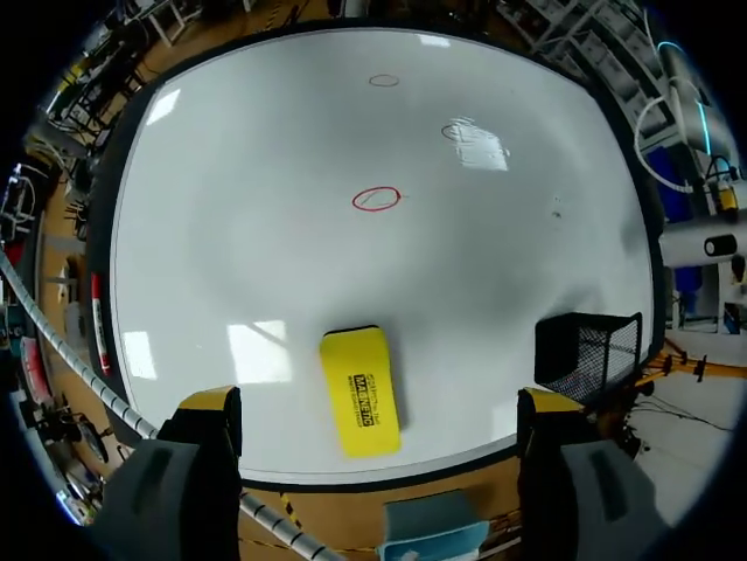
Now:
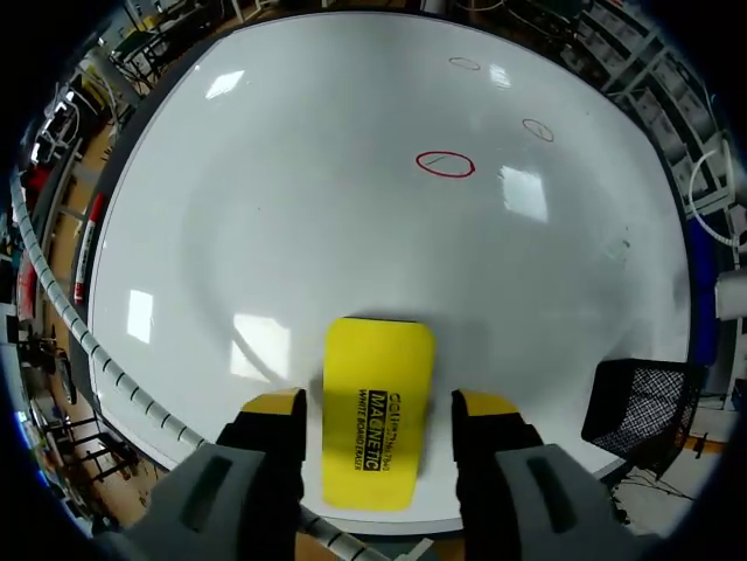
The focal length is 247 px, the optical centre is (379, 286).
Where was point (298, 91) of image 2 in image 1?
[245, 151]
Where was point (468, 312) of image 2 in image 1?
[411, 311]
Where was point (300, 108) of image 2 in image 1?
[251, 170]
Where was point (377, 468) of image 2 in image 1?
[372, 423]
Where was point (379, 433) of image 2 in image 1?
[367, 400]
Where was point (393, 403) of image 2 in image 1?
[370, 380]
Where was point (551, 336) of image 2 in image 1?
[484, 313]
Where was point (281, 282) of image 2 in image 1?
[279, 319]
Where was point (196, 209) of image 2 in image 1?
[196, 277]
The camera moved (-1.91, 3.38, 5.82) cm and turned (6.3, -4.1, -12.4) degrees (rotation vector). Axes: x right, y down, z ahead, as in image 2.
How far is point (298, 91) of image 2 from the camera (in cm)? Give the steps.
In image 1: (245, 151)
Lens distortion: too large to triangulate
Depth ~ 15.5 cm
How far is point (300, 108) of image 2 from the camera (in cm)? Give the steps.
In image 1: (251, 170)
Lens distortion: too large to triangulate
Depth ~ 15.2 cm
